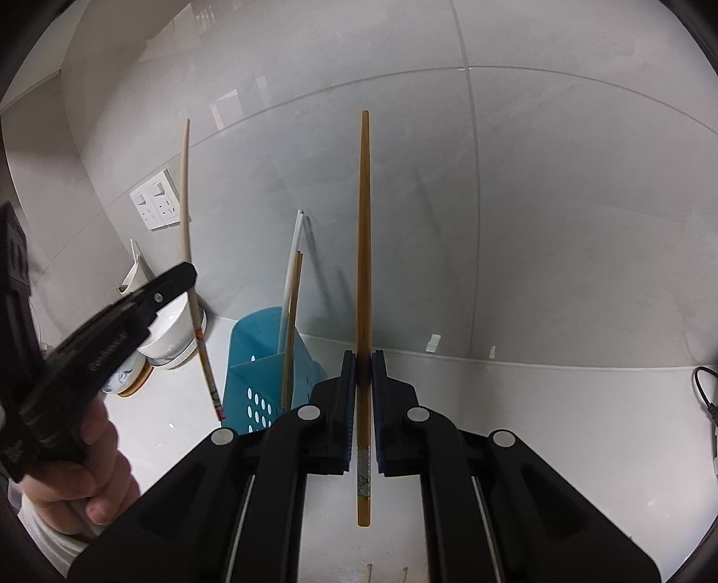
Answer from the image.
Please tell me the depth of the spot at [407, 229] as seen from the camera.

24.9cm

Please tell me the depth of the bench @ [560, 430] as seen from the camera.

24.3cm

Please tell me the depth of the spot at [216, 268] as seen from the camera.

41.2cm

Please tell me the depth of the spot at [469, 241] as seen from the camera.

23.4cm

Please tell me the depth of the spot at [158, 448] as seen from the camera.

32.5cm

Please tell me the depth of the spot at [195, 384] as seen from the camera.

42.2cm

